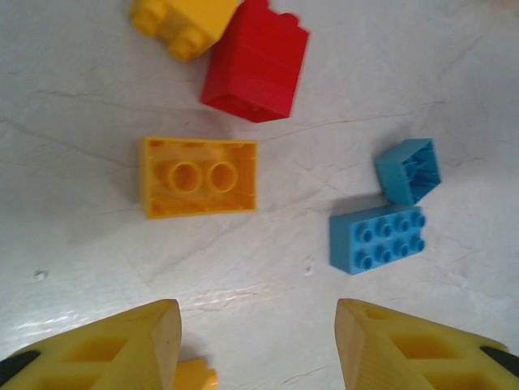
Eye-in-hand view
- need to line up on the upside-down yellow lego at [199, 177], how much each way
- 23 millimeters to the left, then 22 millimeters up
- need to line up on the red lego at [255, 61], how much each way
- 1 millimeter to the left, then 65 millimeters up
- how much further does the gripper need to advance to be level with the red lego at [255, 61]
- 68 millimeters
- If the hand keeps moving straight where it points, how far until the fingertips are level with the upside-down yellow lego at [199, 177]?
- 53 millimeters
